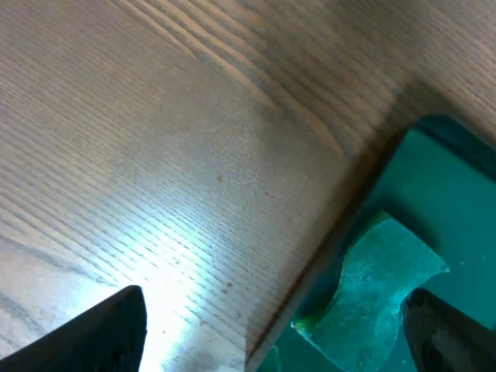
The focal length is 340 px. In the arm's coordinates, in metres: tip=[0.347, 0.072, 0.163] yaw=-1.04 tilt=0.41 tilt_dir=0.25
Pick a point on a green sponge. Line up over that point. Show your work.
Green sponge: at (392, 262)
Spot straight below the gripper: (249, 214)
Offset right in the picture ≈ 0.108 m
Offset up in the picture ≈ -0.034 m
Picture right, in the arm's axes = (cos(yaw), sin(yaw)) = (cos(-1.04), sin(-1.04)) = (0.506, -0.862)
Picture up, in the arm's axes = (-sin(yaw), cos(yaw)) = (0.862, 0.506)
Move = offset right × picture right + offset up × picture up = 0.108 × (0.506, -0.862) + (-0.034) × (0.862, 0.506) = (0.025, -0.110) m
Target = tip + move = (0.347, 0.072) + (0.025, -0.110) = (0.372, -0.038) m
Length of the move = √(0.025² + (-0.110)²) = 0.113 m
Lined up to begin with (within 0.02 m)? 0.113 ≥ 0.02, so no
